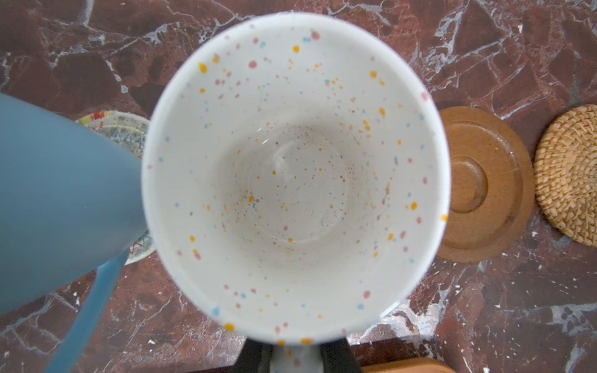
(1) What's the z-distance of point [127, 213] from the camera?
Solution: 11.1cm.
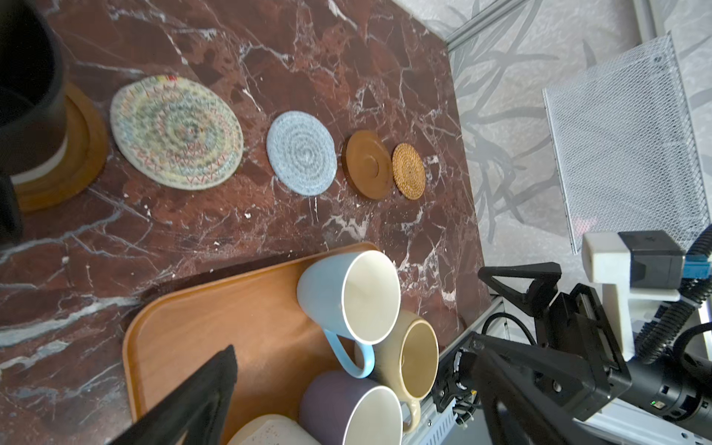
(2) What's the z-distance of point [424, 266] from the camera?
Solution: 49.7cm.
